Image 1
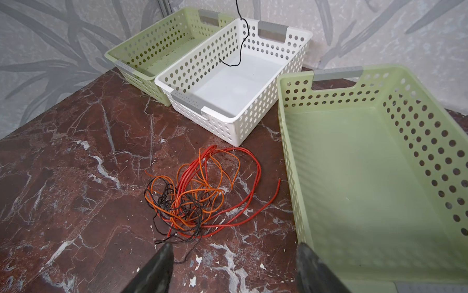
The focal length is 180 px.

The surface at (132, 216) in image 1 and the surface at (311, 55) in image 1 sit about fifty-three centimetres from each other.
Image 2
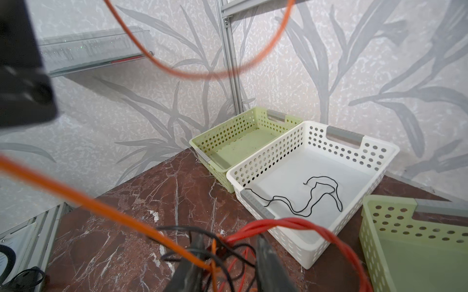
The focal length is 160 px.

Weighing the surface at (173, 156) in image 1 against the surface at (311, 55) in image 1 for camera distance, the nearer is the surface at (173, 156) in image 1.
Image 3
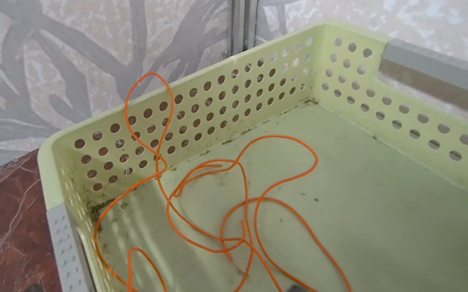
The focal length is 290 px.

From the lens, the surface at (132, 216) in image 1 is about twenty-nine centimetres away.
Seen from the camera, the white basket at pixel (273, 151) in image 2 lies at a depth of forty-four centimetres.
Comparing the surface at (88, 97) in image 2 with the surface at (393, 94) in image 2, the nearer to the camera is the surface at (393, 94) in image 2.
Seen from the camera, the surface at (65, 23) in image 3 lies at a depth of thirty-one centimetres.
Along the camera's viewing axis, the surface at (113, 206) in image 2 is forty-eight centimetres out.
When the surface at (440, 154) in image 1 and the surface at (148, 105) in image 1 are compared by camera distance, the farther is the surface at (148, 105) in image 1.
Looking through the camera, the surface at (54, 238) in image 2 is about forty-three centimetres away.
